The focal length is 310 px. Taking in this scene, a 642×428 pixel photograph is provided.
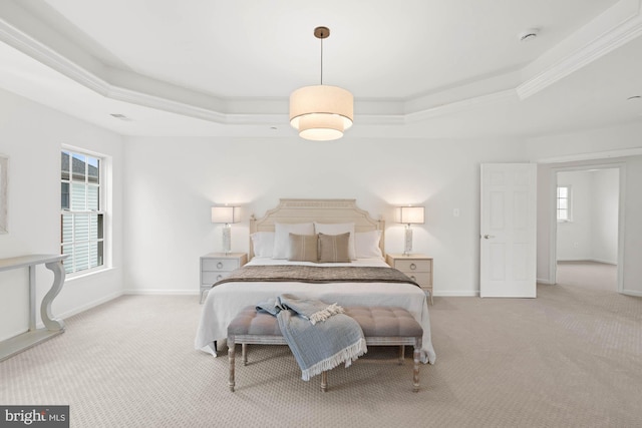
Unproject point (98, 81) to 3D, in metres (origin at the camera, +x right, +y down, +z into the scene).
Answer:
(-2.09, -1.25, 2.92)

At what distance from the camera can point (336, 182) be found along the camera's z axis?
15.6 ft

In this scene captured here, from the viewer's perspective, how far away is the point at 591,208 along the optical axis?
24.7ft

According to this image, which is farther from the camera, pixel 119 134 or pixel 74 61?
pixel 119 134

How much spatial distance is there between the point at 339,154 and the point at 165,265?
3.15 metres

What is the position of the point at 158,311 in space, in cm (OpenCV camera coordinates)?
(-206, 123, 393)

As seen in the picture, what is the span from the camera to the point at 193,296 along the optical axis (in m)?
4.66

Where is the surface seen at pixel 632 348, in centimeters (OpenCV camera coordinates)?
(288, 124, 287)

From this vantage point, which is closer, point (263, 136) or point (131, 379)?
point (131, 379)

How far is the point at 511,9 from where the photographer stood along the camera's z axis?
7.13 feet

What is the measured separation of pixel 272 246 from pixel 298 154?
1.45 m

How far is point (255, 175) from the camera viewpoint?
4.75 metres

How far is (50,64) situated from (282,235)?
112 inches

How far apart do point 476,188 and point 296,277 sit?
3283 millimetres

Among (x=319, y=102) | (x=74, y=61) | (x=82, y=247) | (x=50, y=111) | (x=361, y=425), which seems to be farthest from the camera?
(x=82, y=247)

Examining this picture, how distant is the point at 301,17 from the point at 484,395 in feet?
9.86

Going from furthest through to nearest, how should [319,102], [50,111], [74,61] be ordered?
[50,111]
[74,61]
[319,102]

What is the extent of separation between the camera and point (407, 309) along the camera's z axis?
2.70 m

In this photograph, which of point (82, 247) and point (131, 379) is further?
point (82, 247)

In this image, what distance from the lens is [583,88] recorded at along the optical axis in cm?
287

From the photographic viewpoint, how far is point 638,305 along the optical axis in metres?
4.19

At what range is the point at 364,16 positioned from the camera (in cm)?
226

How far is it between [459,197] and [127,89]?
4525 millimetres
